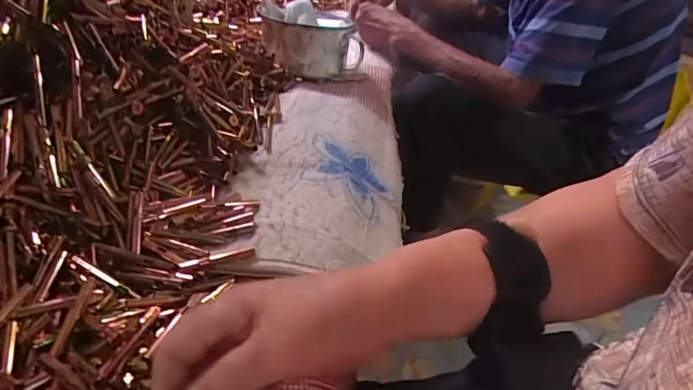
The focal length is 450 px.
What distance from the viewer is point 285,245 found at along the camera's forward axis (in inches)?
15.09

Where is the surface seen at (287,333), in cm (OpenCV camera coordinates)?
(-2.7, 6.3, 20.8)

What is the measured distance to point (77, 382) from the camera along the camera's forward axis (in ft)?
0.868

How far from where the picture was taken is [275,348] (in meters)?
0.206

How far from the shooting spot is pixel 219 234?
0.393m

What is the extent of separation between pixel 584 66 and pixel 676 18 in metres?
0.176

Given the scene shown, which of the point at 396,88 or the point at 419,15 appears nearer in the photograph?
the point at 396,88

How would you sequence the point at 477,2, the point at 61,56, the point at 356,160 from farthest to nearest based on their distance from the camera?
the point at 477,2, the point at 356,160, the point at 61,56

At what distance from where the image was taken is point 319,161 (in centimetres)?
49.2

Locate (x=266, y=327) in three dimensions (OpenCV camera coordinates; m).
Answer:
(-0.037, 0.062, 0.212)

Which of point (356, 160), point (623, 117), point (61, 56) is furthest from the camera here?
point (623, 117)

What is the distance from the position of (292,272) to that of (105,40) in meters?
0.286

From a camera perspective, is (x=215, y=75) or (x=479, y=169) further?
(x=479, y=169)

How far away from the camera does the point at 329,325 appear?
21.4cm

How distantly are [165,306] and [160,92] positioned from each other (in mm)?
241

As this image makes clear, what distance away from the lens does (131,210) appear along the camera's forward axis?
37.8 centimetres

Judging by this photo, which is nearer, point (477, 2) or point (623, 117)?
point (623, 117)

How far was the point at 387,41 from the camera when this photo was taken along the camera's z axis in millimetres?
854

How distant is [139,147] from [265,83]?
0.773 feet

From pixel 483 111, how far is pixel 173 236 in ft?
1.974

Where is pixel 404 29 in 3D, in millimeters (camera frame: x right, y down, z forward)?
(107, -305, 828)

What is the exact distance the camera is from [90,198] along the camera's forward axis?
14.66 inches

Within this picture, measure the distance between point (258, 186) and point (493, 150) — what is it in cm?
56.9
